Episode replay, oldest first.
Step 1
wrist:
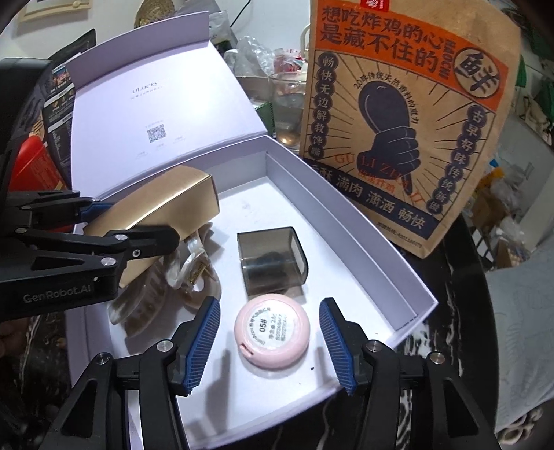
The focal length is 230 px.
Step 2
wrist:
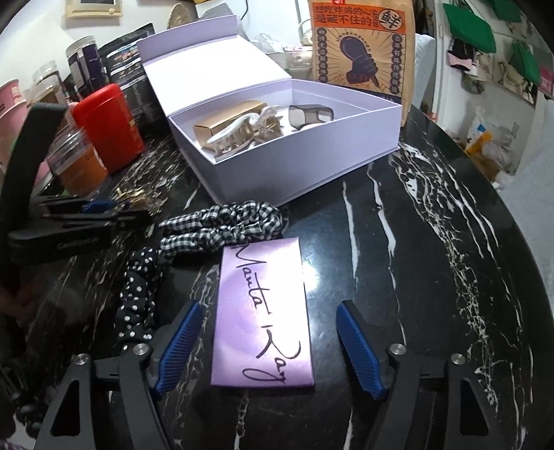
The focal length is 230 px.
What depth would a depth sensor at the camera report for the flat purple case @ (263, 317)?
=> Somewhere near 0.107 metres.
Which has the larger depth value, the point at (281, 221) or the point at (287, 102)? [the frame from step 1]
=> Looks like the point at (287, 102).
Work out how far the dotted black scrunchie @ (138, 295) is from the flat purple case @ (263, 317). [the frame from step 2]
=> Straight line: 0.083 metres.
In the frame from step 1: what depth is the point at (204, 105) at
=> Close to 0.217 metres.
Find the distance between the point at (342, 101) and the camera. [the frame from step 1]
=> Roughly 0.150 metres.
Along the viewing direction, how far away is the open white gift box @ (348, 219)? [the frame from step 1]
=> I'd say 0.160 metres.
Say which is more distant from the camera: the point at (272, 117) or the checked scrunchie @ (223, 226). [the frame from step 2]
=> The point at (272, 117) is more distant.
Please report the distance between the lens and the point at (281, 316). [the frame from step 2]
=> Close to 0.107 metres.
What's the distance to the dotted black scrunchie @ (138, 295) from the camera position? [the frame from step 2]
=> About 0.120 metres.
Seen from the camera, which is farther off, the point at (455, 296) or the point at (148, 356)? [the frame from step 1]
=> The point at (455, 296) is farther.
